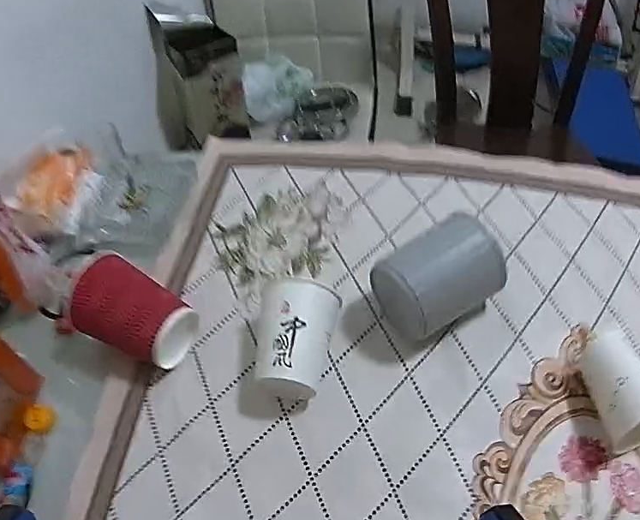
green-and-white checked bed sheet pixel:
No green-and-white checked bed sheet in this image.
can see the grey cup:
Yes.
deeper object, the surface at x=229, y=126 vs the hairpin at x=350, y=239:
No hairpin in this image.
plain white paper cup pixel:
x=626, y=389
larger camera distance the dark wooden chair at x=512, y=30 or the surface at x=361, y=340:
dark wooden chair at x=512, y=30
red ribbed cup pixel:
x=126, y=309
